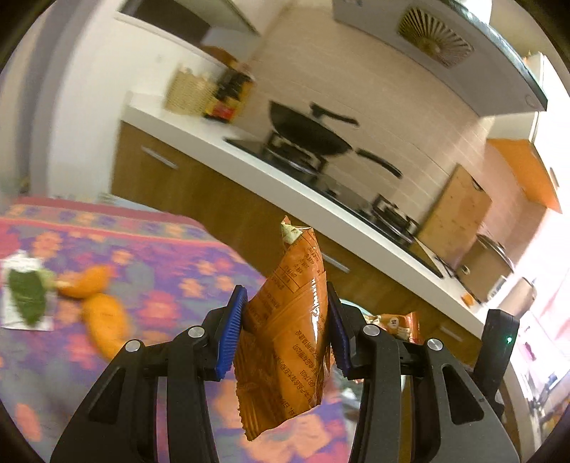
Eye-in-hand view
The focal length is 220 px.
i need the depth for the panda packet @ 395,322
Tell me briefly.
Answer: The panda packet @ 395,322 has a depth from the camera of 22.4 cm.
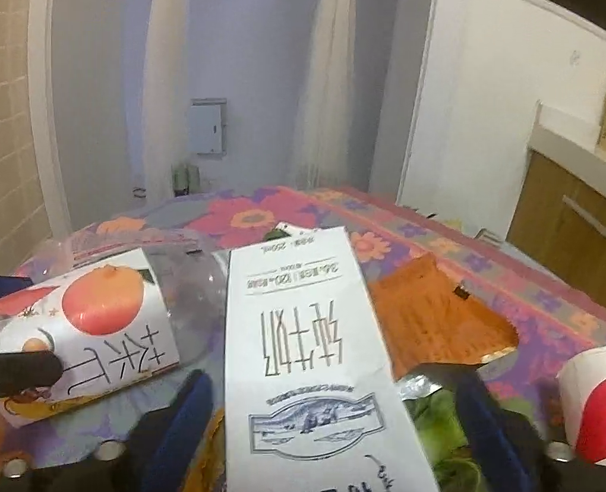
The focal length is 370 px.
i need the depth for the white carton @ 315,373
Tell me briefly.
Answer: The white carton @ 315,373 has a depth from the camera of 10.9 cm.
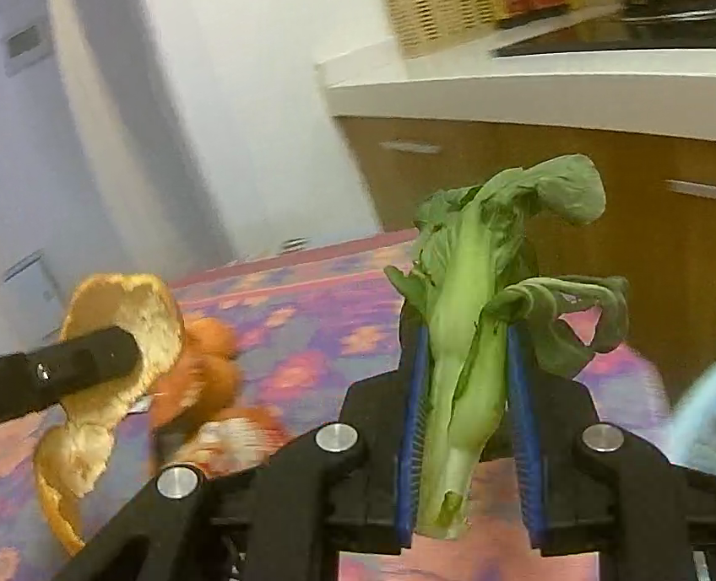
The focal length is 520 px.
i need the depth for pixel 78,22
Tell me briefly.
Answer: Pixel 78,22 has a depth from the camera of 88.6 cm.
